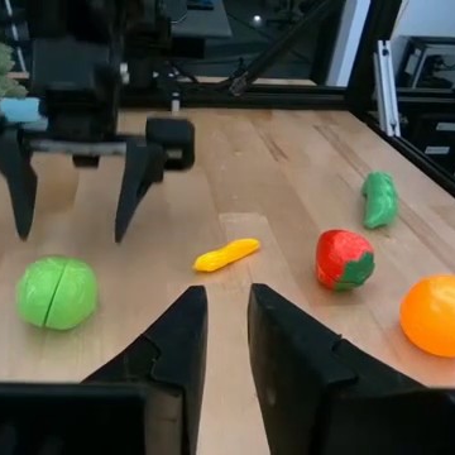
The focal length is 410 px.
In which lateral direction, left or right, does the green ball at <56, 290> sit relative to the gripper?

left

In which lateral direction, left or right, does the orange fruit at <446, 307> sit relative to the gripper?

right

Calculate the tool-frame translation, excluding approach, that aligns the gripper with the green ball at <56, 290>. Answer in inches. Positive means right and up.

[-3.8, -2.7]

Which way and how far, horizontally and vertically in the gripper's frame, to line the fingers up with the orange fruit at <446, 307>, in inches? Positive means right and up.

[6.0, -3.1]

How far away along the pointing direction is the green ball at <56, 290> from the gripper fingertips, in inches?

5.2

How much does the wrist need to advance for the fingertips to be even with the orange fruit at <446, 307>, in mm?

129

